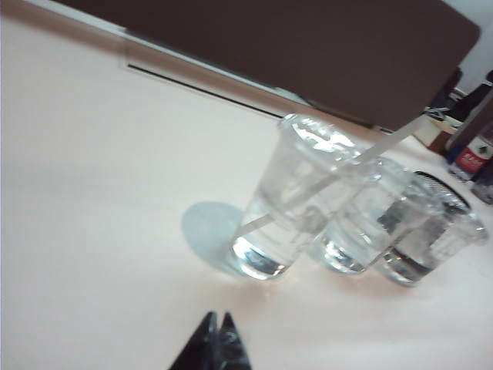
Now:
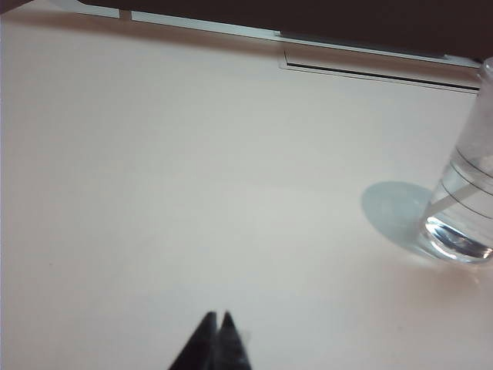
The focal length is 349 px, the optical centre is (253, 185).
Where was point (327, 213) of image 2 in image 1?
[146, 232]
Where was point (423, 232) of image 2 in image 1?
[231, 251]
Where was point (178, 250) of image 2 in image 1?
out of view
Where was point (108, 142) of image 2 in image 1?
out of view
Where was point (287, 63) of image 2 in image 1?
[128, 64]
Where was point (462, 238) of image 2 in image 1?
[261, 257]
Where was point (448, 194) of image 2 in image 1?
[251, 221]
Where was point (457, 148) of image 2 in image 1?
[260, 183]
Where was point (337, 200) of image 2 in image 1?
[158, 219]
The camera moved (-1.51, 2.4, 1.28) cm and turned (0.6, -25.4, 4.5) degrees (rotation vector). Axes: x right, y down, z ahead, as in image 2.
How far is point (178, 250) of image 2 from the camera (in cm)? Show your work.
Match in image 1: out of view, so can't triangulate
Estimated depth ≈ 26.8 cm
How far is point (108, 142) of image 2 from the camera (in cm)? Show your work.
Match in image 1: out of view, so can't triangulate
Estimated depth ≈ 36.7 cm
